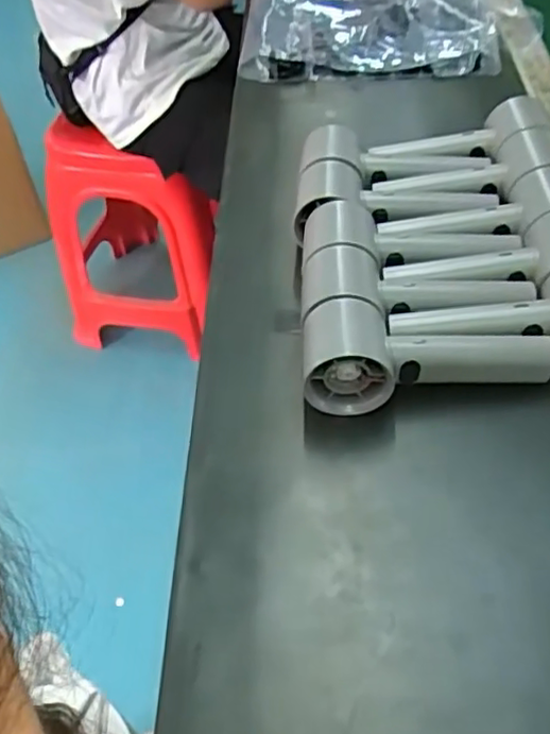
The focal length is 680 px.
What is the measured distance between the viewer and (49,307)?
1.69 m

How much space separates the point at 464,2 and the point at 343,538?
695 millimetres

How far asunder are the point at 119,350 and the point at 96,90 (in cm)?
62.2

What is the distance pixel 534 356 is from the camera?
1.405ft

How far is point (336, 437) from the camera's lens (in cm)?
43.9

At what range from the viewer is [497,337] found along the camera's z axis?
1.429 ft

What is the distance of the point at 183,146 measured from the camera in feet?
3.84

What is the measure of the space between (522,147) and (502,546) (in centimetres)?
32.3

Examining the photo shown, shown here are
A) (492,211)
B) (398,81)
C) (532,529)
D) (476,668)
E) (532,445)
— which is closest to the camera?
(476,668)

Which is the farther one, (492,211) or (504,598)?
(492,211)

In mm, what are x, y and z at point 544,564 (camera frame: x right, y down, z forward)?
(148, 109, 368)

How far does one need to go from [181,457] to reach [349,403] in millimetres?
1127

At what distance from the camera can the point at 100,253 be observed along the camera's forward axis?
1763 mm

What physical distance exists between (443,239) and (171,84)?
0.77m

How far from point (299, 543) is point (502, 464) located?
13.5 centimetres

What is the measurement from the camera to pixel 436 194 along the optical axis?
0.55 metres

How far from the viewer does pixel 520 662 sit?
0.33m

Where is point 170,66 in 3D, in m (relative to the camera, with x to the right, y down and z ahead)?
(-0.170, -0.486, 1.125)

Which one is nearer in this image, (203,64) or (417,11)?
(417,11)

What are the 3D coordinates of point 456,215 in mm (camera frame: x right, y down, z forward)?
(138, -115, 524)

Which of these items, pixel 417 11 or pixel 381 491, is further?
pixel 417 11

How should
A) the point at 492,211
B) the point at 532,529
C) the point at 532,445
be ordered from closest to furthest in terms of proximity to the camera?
the point at 532,529, the point at 532,445, the point at 492,211

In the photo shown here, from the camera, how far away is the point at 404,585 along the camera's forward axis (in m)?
0.36
